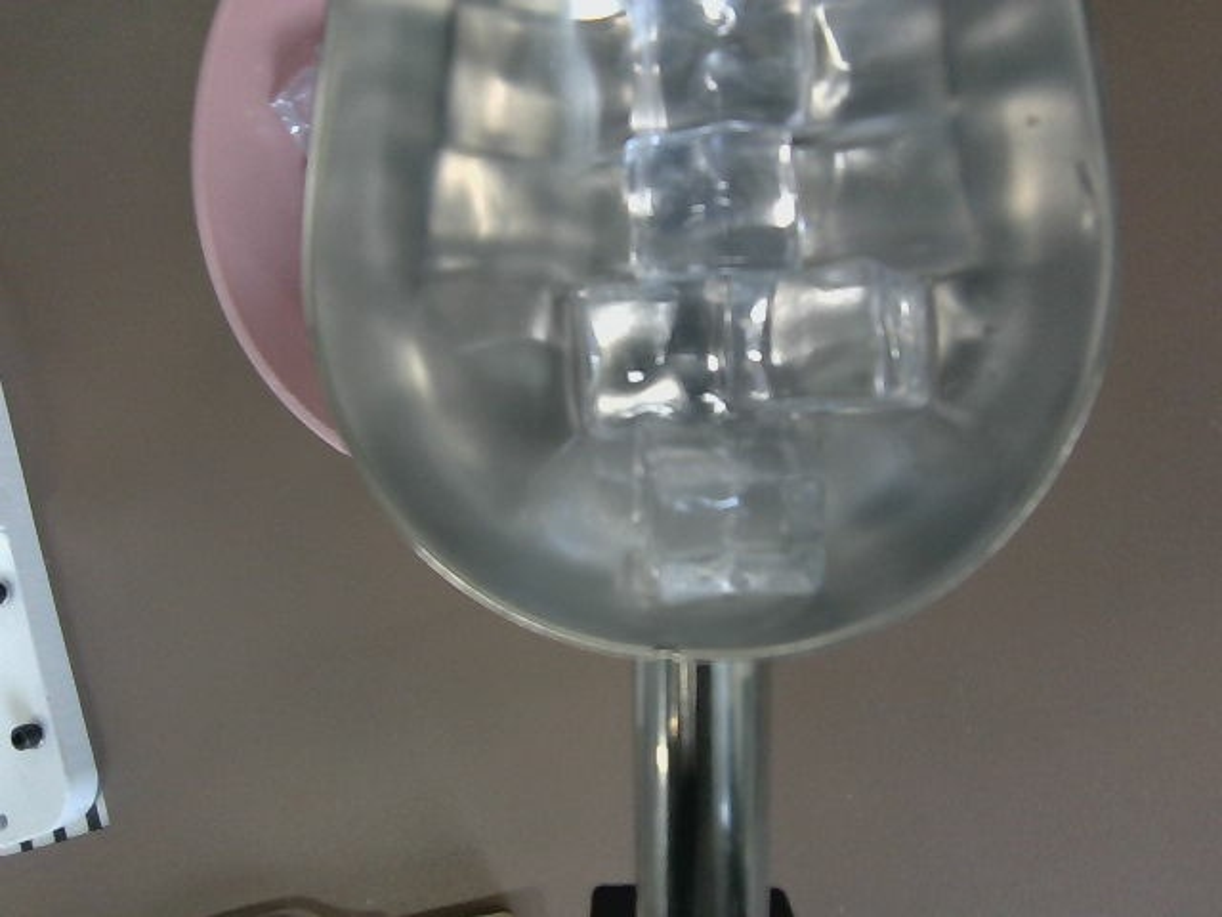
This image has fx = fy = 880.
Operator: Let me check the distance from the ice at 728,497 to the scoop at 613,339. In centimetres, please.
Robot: 2.5 cm
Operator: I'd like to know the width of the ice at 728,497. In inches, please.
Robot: 0.9 in
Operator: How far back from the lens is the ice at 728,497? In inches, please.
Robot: 4.1 in
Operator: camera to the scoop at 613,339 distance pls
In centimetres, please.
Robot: 11.1 cm
